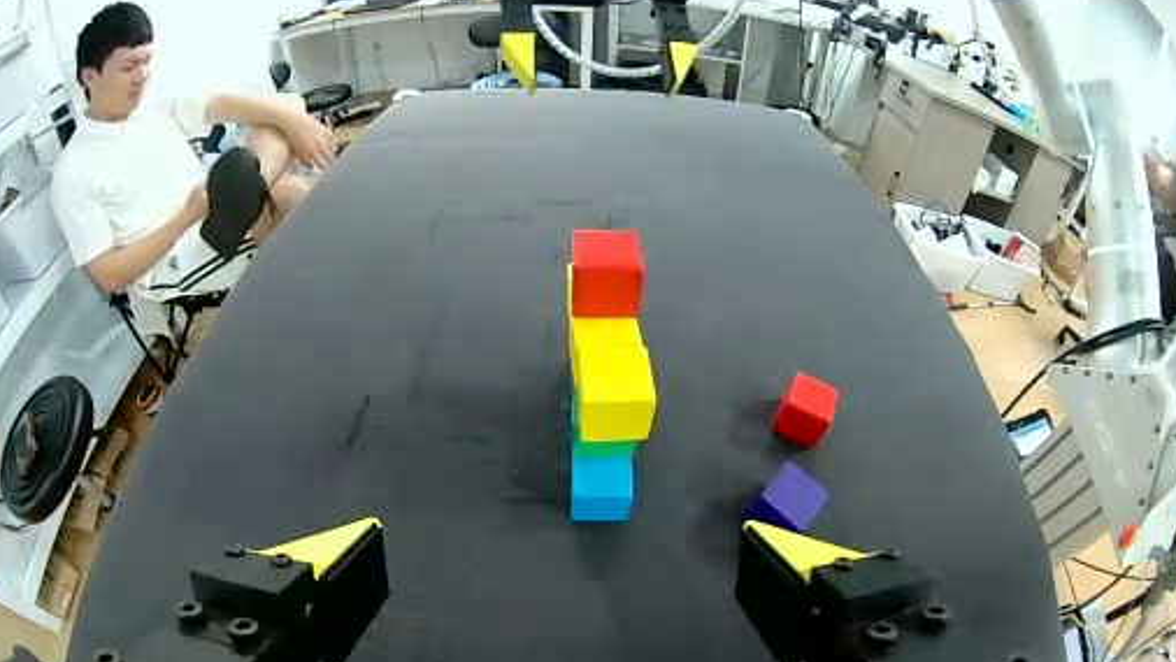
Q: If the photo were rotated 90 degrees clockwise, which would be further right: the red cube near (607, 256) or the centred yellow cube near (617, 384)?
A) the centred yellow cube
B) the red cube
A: B
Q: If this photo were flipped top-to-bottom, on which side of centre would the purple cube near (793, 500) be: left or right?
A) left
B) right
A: B
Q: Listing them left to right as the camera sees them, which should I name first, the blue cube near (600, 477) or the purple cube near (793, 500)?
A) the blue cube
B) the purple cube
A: A
